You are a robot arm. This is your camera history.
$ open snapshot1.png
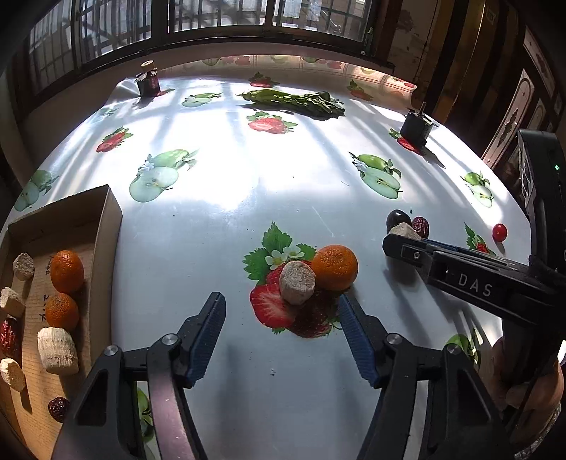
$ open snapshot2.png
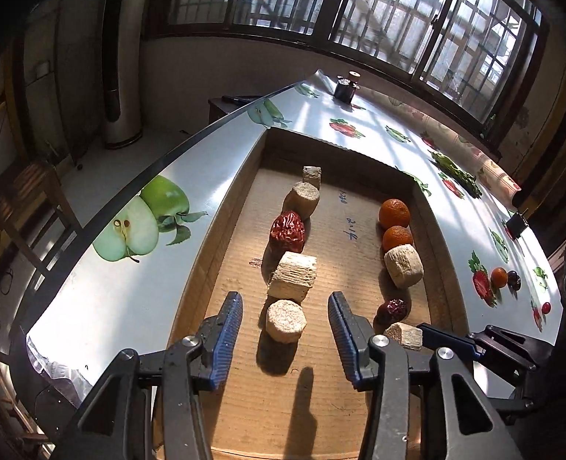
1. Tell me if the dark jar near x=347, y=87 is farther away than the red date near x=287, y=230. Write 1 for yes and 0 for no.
1
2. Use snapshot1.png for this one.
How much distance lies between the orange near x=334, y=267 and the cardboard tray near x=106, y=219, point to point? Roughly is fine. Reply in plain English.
The distance from the orange near x=334, y=267 to the cardboard tray near x=106, y=219 is 7 inches.
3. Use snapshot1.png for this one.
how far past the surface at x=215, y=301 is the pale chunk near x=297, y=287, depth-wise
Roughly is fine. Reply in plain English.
The extra depth of the pale chunk near x=297, y=287 over the surface at x=215, y=301 is 1 inch.
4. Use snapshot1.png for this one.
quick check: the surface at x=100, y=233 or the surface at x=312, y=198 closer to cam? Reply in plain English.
Between the surface at x=100, y=233 and the surface at x=312, y=198, the lens is nearest to the surface at x=100, y=233.
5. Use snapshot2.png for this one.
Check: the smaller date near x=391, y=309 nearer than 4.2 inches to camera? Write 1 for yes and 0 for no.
0
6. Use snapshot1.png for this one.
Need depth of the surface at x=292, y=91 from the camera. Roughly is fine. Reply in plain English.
The surface at x=292, y=91 is at a depth of 16 inches.
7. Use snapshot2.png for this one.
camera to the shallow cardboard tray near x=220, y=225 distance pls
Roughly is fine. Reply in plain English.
The shallow cardboard tray near x=220, y=225 appears at a camera distance of 6 inches.
